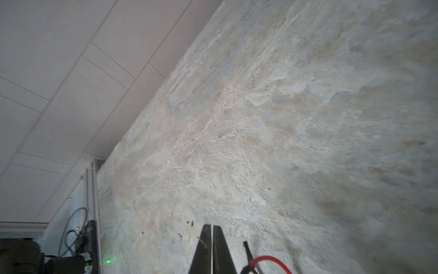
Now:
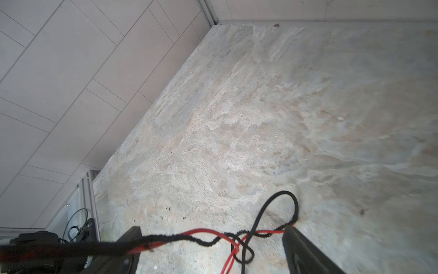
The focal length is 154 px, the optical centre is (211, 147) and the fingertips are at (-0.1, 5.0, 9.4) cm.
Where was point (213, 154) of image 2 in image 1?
[263, 142]
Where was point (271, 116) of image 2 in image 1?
[384, 74]
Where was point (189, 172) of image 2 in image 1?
[221, 170]
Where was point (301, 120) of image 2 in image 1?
out of view
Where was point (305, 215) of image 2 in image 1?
out of view
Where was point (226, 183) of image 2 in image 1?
[293, 194]
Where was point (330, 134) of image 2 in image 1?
out of view
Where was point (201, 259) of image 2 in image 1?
out of view
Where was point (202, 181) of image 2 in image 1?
[245, 186]
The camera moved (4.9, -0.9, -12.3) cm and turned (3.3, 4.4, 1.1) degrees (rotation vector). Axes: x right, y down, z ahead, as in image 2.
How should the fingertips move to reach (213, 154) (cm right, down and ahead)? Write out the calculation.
Match in image 1: (263, 142)
Lens distortion: small
Corrected for the turn = (263, 142) rotated by (-3.3, -4.4, -1.1) degrees = (250, 150)
Shift in x = 250 - 213 = 37 px
Pixels from centre = 250 - 211 = 39 px
Depth = (focal length · move right - pixels from centre · move ahead) / shift = (154 · 4.9 - 39 · (-12.3)) / 37 = (754.6 - (-479.7)) / 37 = 1234.3 / 37 = 33.4 cm
Right of the camera ≈ 0.6 cm
Down from the camera ≈ 1.4 cm
Offset = (right, down, depth) - fingertips = (0.6, 1.4, 33.4) - (-0.1, 5.0, 9.4) = (0.7, -3.6, 24.0) cm
Between the fingers? no
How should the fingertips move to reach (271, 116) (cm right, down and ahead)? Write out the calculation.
Match in image 1: (384, 74)
Lens distortion: small
Corrected for the turn = (384, 74) rotated by (-3.3, -4.4, -1.1) degrees = (355, 87)
Shift in x = 355 - 271 = 84 px
Pixels from centre = 355 - 211 = 144 px
Depth = (focal length · move right - pixels from centre · move ahead) / shift = (154 · 4.9 - 144 · (-12.3)) / 84 = (754.6 - (-1771.2)) / 84 = 2525.8 / 84 = 30.1 cm
Right of the camera ≈ 11.8 cm
Down from the camera ≈ -5.6 cm
Offset = (right, down, depth) - fingertips = (11.8, -5.6, 30.1) - (-0.1, 5.0, 9.4) = (11.9, -10.6, 20.7) cm
Between the fingers? no
